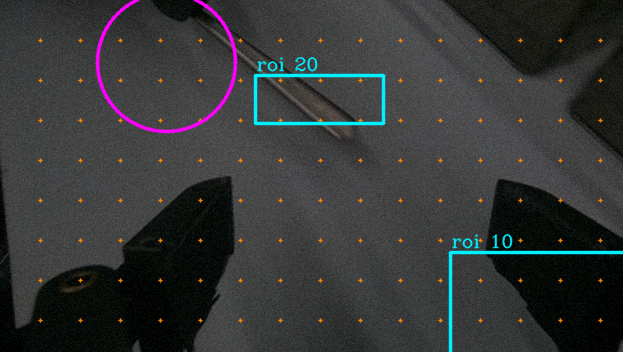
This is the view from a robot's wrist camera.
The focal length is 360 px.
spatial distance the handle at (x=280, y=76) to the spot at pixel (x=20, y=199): 13 centimetres
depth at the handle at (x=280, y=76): 17 centimetres
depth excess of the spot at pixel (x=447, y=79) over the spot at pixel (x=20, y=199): 3 centimetres
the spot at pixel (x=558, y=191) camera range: 16 centimetres
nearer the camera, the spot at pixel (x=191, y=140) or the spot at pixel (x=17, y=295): The spot at pixel (x=17, y=295)
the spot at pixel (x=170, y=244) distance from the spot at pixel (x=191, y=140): 12 centimetres
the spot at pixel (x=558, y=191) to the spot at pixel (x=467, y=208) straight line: 4 centimetres
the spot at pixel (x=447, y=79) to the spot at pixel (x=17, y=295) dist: 22 centimetres
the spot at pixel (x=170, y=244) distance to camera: 6 centimetres
